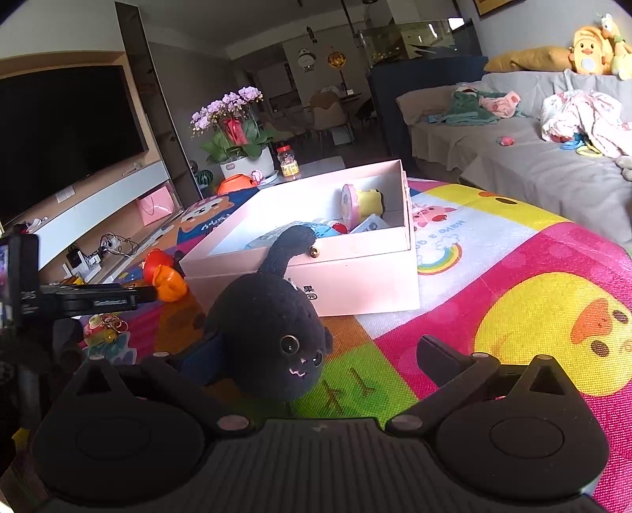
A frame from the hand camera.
Query: How much distance separates the camera from point 234,344 (m)? Just the number.
Result: 0.12
Query: I'm trying to figure out how much farther back point 314,87 is than point 527,143. Any idea (m)? Just the number.
Result: 3.73
Query: Depth of point 345,334 from the viewer (m)? Just the number.
Result: 0.21
